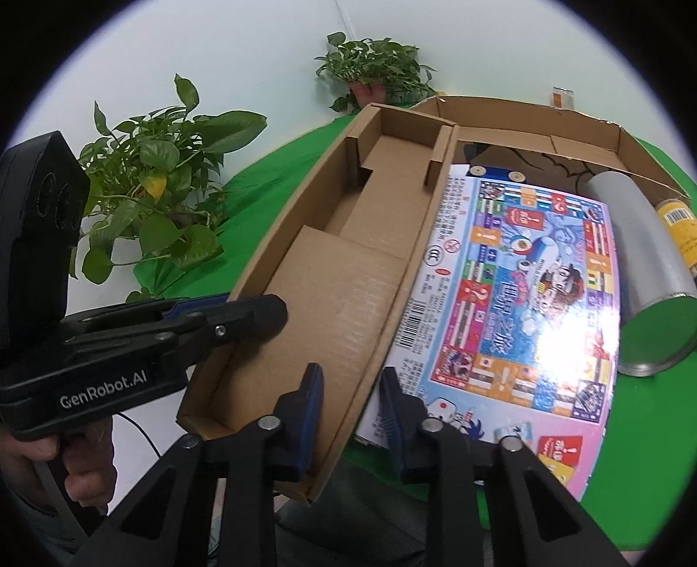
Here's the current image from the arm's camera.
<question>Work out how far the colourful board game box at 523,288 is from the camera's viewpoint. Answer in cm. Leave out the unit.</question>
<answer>12.3</answer>
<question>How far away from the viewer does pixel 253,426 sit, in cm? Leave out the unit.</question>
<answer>7.2</answer>
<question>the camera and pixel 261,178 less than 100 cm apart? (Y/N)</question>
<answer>Y</answer>
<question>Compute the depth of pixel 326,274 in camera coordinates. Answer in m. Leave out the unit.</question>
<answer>0.146</answer>
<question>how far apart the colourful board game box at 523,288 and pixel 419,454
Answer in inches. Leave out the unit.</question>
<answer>4.1</answer>
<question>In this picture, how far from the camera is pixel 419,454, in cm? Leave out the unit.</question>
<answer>6.8</answer>
